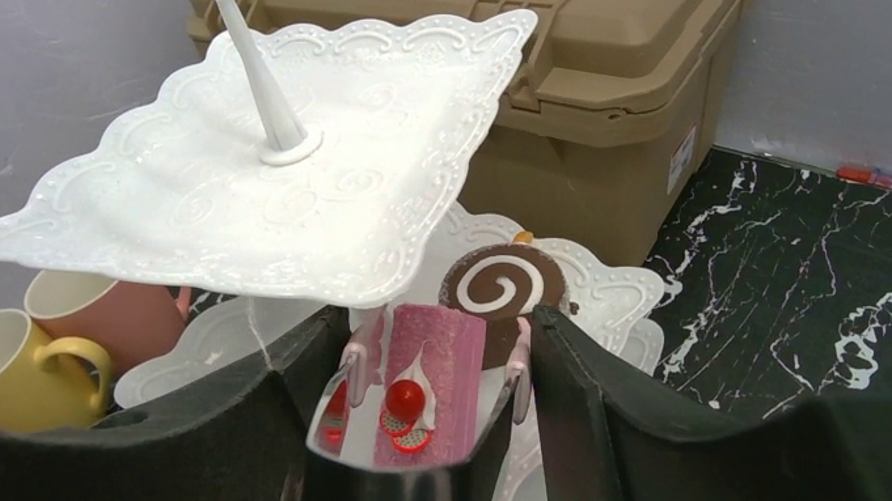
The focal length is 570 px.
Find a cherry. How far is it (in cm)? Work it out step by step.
Position in the image: (405, 398)
Edge pixels: (405, 380), (405, 421)
Span in pixels = 421 - 380 = 41 px
Physical span: about 1.4 cm
Distance from the camera = focal length * physical span / span in pixels = 570 * 1.4 / 41 = 19.5 cm
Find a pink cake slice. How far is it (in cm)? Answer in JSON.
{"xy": [435, 330], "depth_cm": 21.0}
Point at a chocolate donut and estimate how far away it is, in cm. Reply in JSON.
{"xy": [504, 280], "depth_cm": 25.3}
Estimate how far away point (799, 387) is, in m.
0.360
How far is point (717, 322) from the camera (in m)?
0.406
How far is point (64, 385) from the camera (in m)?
0.403
